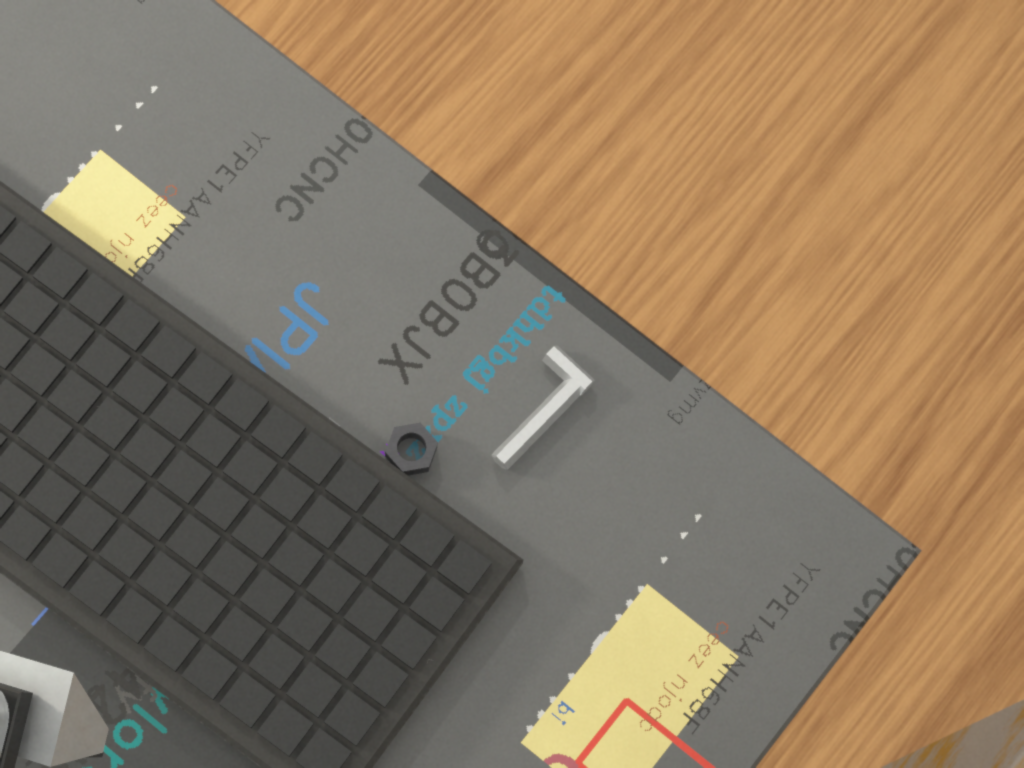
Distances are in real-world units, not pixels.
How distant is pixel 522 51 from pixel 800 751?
0.648 meters

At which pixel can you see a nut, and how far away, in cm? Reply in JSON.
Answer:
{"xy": [419, 435], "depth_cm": 97.3}

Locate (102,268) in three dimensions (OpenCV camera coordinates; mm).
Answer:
(-171, -48, 979)

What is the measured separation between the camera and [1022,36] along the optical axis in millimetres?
2076

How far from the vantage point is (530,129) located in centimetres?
202.8

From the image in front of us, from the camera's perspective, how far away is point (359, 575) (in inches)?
37.46

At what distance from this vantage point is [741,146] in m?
2.035

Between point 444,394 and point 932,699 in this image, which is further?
point 932,699

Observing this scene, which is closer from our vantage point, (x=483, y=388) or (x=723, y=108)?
(x=483, y=388)

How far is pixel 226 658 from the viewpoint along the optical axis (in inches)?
37.01

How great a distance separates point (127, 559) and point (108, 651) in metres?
0.038

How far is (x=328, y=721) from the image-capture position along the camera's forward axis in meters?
0.933

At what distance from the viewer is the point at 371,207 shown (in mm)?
1007

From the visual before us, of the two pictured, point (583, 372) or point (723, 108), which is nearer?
point (583, 372)

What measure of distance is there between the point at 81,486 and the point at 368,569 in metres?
0.122

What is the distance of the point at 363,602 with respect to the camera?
946mm

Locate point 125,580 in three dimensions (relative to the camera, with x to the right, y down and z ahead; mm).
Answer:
(-156, 79, 946)

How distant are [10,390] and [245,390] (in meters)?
0.096
